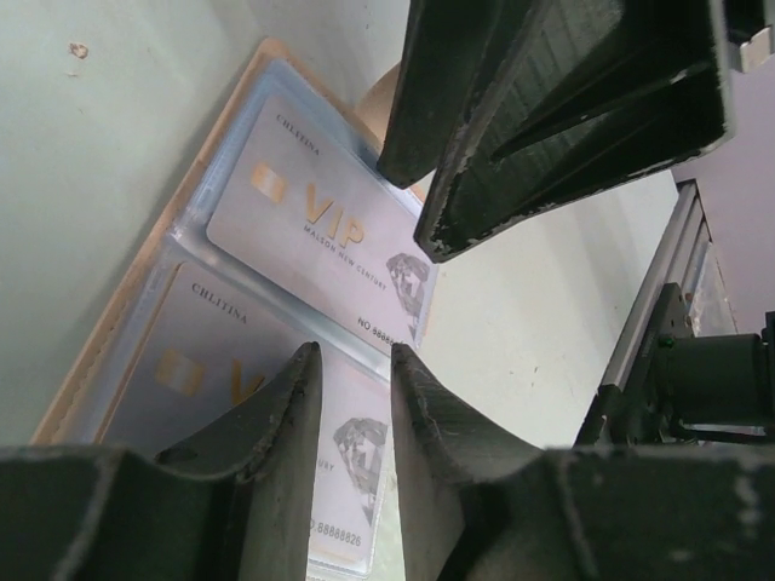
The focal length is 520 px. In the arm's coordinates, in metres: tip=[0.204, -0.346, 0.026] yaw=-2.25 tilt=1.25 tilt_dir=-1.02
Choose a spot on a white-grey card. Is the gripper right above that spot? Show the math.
White-grey card: pixel (309, 220)
Going straight down, the gripper lands at: (306, 360)
Error right in the image ≈ -0.008 m
Error up in the image ≈ 0.042 m
Image right, in the arm's axes = (cos(yaw), sin(yaw)) = (cos(-2.25), sin(-2.25)) = (-0.628, -0.778)
Image up, in the arm's axes = (-sin(yaw), cos(yaw)) = (0.778, -0.628)
Move = error right * image right + error up * image up = -0.008 * (-0.628, -0.778) + 0.042 * (0.778, -0.628) = (0.038, -0.020) m
New position = tip + move = (0.204, -0.346) + (0.038, -0.020) = (0.242, -0.366) m
Distance to move = sqrt(0.038^2 + (-0.020)^2) = 0.043 m
Lined up (within 0.02 m)? 0.043 >= 0.02, so no
